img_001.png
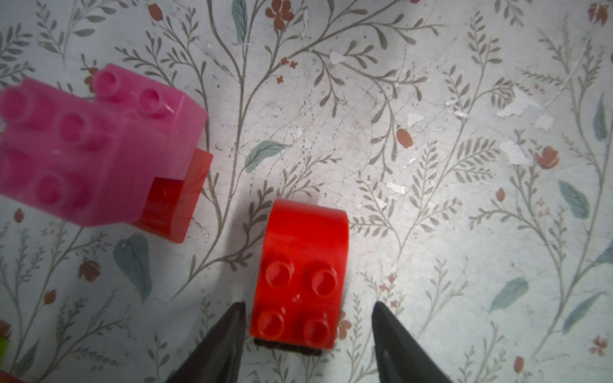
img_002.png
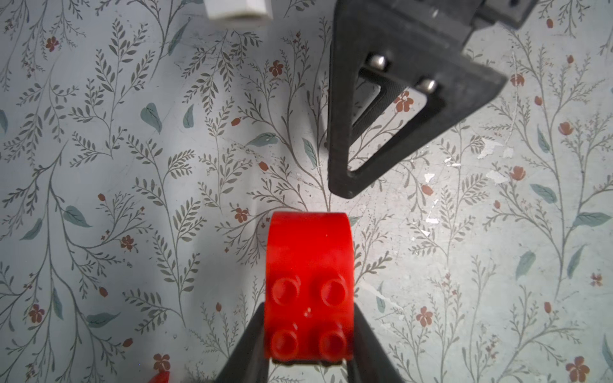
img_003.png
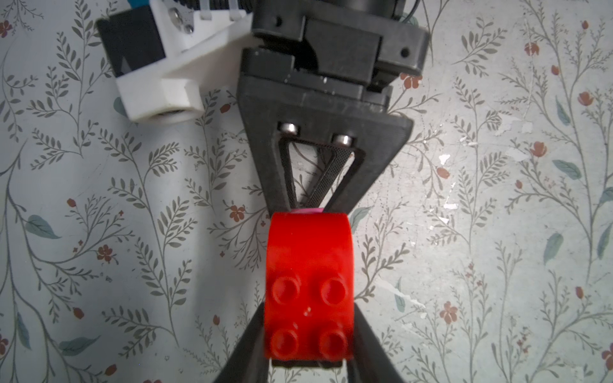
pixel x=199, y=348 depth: 0.169 meters.
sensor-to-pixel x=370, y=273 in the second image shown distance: 0.190 meters.
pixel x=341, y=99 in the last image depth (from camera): 0.094 meters.
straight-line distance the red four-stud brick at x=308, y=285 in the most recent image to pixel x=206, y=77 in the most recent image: 0.112 meters.
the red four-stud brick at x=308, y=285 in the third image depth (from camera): 0.076 meters.
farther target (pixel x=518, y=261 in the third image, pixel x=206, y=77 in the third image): Pixel x=518, y=261 in the third image.
